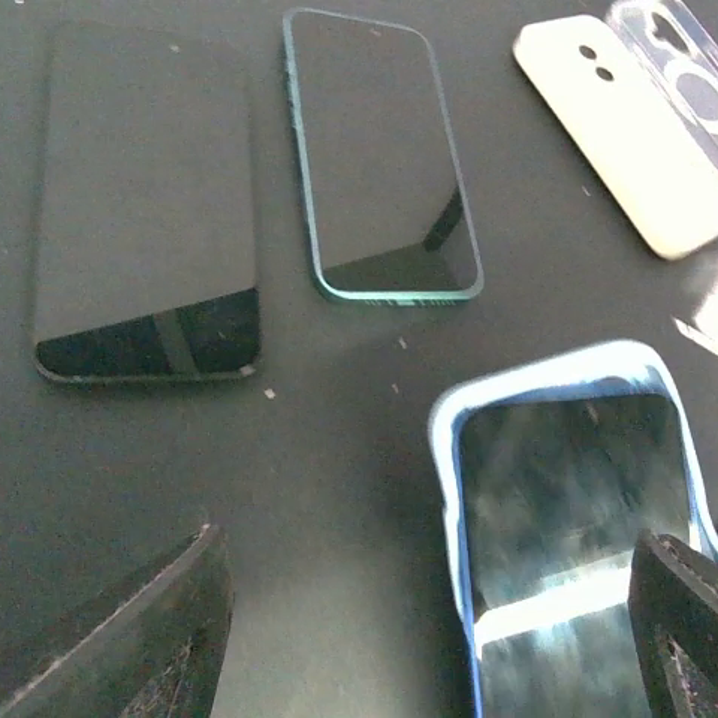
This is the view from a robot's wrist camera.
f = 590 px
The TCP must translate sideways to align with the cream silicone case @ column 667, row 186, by 130 millimeters to the right.
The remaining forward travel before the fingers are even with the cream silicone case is 268 millimeters.
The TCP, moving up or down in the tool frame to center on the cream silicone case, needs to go 20 millimeters up.
